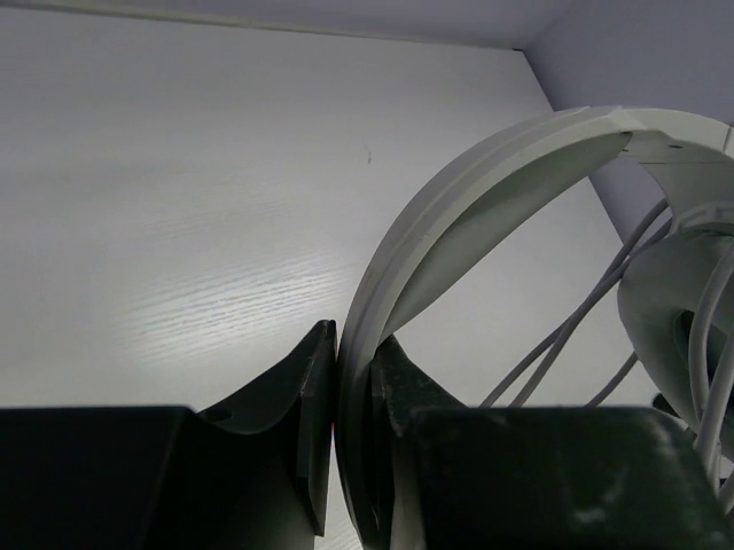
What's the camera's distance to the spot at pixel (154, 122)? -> 43.1 cm
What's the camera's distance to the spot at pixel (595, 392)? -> 60.2 cm
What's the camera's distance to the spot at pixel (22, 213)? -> 35.0 cm
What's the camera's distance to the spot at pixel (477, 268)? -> 57.6 cm
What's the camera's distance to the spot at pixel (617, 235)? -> 76.9 cm
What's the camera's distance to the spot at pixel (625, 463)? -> 3.1 cm
